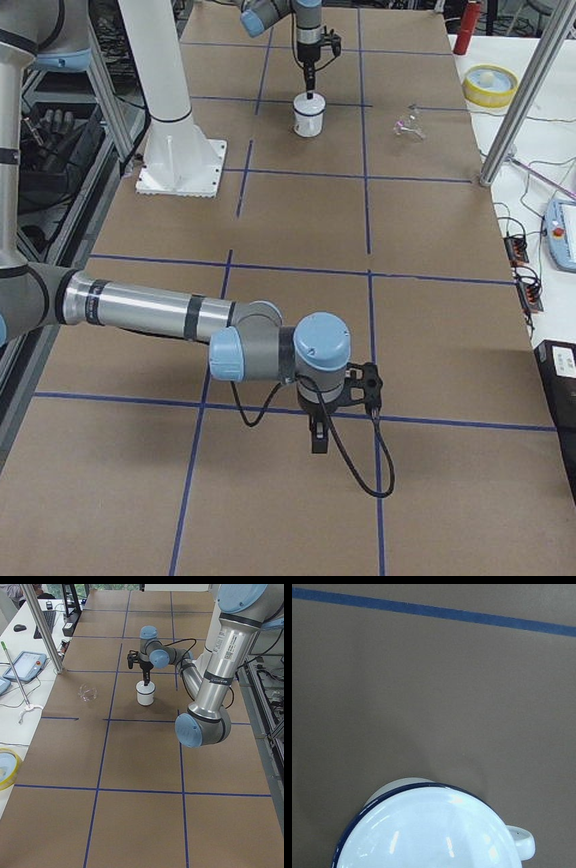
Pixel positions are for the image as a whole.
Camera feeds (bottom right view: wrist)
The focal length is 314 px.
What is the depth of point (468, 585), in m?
0.289
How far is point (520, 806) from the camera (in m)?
0.287
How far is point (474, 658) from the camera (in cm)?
28.8
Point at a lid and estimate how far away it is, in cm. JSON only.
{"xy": [433, 844], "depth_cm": 18.0}
